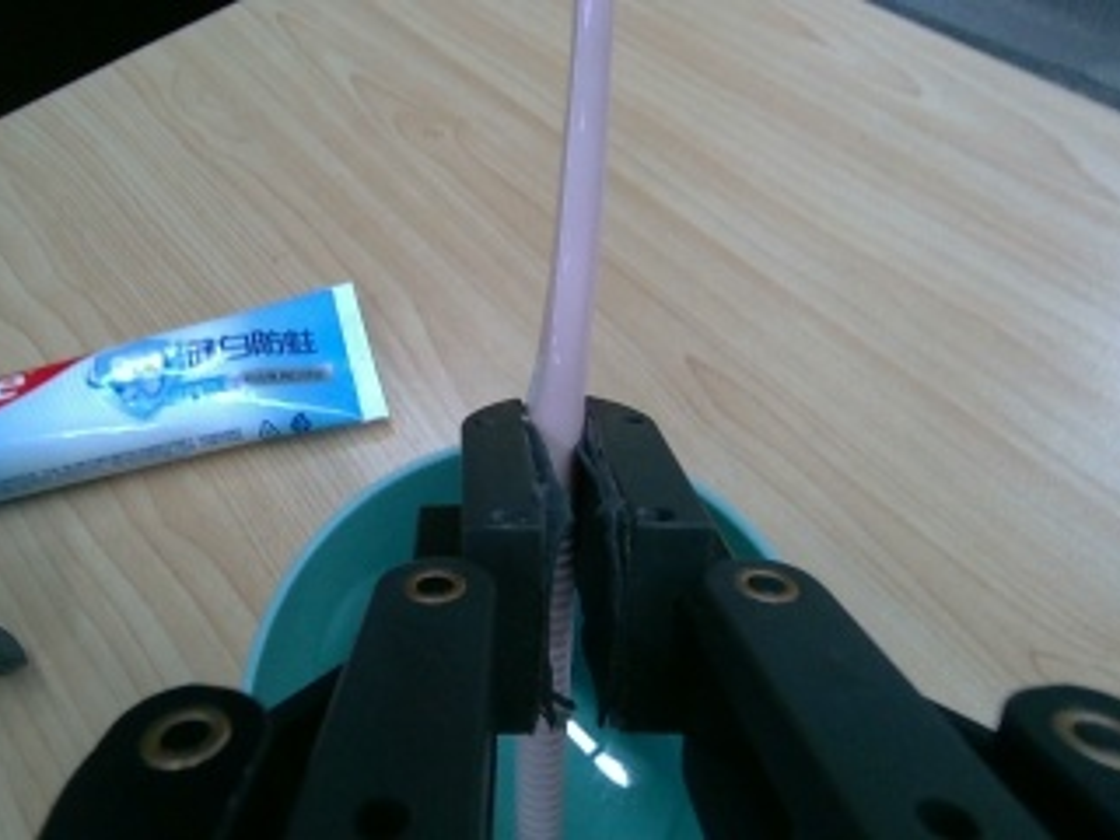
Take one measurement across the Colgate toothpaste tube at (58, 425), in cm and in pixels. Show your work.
Real span: about 3.7 cm
Endpoints: (44, 369), (73, 481)
Span in the image = sqrt((73 - 44)^2 + (481 - 369)^2) = 116 px
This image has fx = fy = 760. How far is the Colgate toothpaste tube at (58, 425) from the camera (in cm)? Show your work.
Depth = focal length * real span / span in the image = 760 * 3.7 / 116 = 24.2 cm
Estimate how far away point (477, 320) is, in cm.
27.4
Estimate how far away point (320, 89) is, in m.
0.356
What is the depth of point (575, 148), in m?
0.103
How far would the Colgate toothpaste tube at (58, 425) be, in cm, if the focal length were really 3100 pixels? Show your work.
Depth = focal length * real span / span in the image = 3100 * 3.7 / 116 = 98.9 cm
